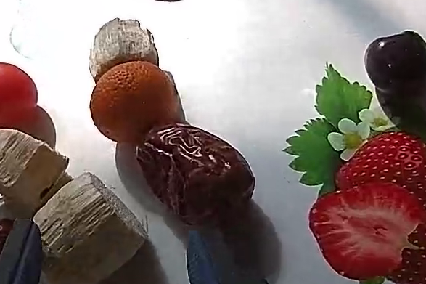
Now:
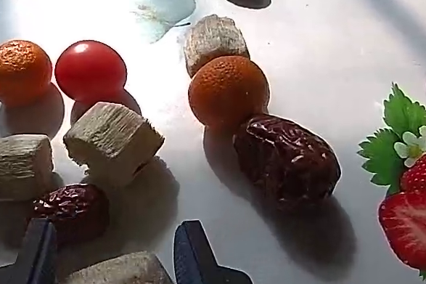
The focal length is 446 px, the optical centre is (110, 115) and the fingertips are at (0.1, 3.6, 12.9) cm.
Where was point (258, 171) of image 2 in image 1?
[162, 186]
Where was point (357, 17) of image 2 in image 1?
out of view
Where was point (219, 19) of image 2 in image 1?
[121, 23]
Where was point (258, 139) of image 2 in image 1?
[157, 152]
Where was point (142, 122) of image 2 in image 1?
[38, 146]
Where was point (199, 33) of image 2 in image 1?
[100, 41]
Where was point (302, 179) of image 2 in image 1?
[204, 193]
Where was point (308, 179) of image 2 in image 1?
[210, 192]
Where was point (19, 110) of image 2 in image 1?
out of view
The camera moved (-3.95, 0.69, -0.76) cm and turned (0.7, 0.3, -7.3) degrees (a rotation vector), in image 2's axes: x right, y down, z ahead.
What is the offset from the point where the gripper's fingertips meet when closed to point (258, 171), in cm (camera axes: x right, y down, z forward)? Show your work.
Match in image 1: (162, 186)
Lens distortion: small
With the camera's turn undone = (162, 186) rotated by (-0.7, -0.3, 7.3) degrees = (150, 197)
Shift in x = 150 - 258 = -108 px
Pixels from centre = 150 - 110 = 40 px
Depth = (focal length * move right - pixels from centre * move ahead) / shift = (446 * (-3.95) - 40 * (-0.76)) / (-108) = (-1761.7 - (-30.4)) / (-108) = -1731.3 / (-108) = 16.0 cm
Right of the camera: about 5.6 cm
Down from the camera: about 2.1 cm
Offset = (right, down, depth) - fingertips = (5.6, 2.1, 16.0) - (0.1, 3.6, 12.9) = (5.5, -1.5, 3.1) cm
Between the fingers? no
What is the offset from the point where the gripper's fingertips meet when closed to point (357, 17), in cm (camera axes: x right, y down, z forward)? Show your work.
Match in image 1: out of view, so can't triangulate
Estimated depth: about 20.5 cm
Right of the camera: about 13.0 cm
Down from the camera: about -5.1 cm
Offset = (right, down, depth) - fingertips = (13.0, -5.1, 20.5) - (0.1, 3.6, 12.9) = (12.9, -8.7, 7.6) cm
Between the fingers? no
